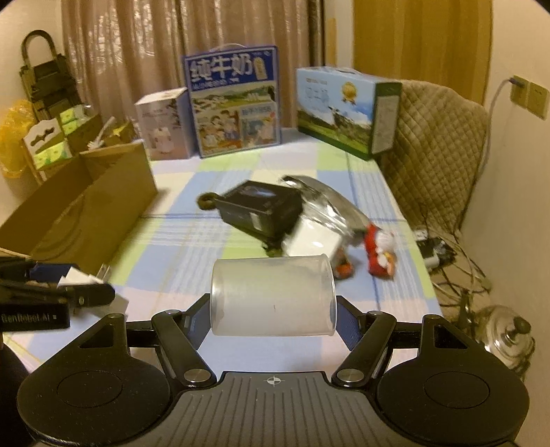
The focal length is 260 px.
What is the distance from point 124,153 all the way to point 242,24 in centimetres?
130.8

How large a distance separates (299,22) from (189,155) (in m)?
1.12

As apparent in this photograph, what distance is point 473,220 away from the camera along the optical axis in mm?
774

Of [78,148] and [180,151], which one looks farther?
[78,148]

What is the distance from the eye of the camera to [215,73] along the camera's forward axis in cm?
53.7

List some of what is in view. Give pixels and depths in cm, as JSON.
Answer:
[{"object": "frosted plastic cup", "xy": [272, 296], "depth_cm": 12.6}]

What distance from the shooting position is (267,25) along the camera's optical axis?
1.20 metres

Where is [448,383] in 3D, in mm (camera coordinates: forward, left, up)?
(45, -43, -39)

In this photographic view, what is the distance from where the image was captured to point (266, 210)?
0.37 meters

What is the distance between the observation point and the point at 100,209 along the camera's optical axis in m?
0.36

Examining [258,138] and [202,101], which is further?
[258,138]

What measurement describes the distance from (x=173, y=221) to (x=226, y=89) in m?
0.34

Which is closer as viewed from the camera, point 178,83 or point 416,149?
point 416,149

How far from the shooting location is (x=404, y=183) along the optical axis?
0.80 m

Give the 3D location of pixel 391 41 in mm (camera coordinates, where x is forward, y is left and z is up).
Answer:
(585, -346, 552)

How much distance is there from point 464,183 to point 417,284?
69.5 centimetres

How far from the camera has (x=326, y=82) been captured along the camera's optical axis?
600 mm

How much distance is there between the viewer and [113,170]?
1.284ft
